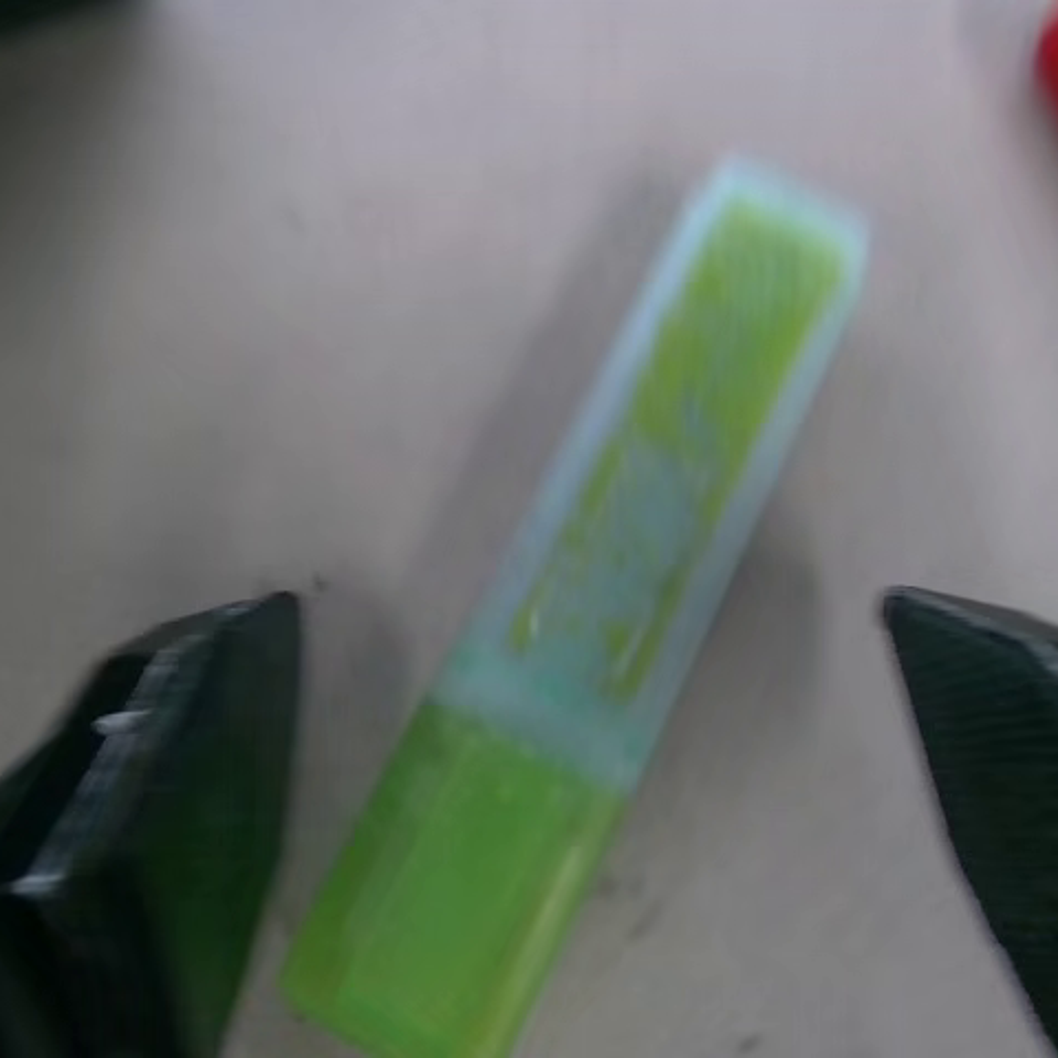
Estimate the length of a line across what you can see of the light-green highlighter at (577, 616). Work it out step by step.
Physical size: about 2.3 cm
Edge pixels: (497, 575), (687, 673)
Apparent size = sqrt((687 - 497)^2 + (673 - 575)^2) = 214 px
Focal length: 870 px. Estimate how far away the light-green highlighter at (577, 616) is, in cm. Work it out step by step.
Depth = focal length * physical size / apparent size = 870 * 2.3 / 214 = 9.4 cm
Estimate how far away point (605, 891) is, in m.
0.098
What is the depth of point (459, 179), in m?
0.121
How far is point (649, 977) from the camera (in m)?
0.096
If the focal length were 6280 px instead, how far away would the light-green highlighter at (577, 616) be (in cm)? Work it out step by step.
Depth = focal length * physical size / apparent size = 6280 * 2.3 / 214 = 67.5 cm
